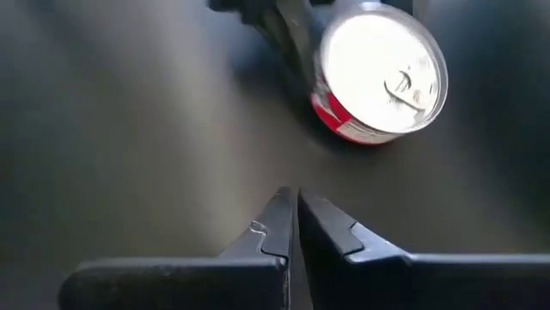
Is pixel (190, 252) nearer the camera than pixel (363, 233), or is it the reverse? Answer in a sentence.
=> I'd say pixel (363, 233).
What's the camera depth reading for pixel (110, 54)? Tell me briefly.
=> 23.7 centimeters or so.
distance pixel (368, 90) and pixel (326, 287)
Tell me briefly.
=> Around 12.7 centimeters, point to point.
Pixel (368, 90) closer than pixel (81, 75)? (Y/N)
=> Y.
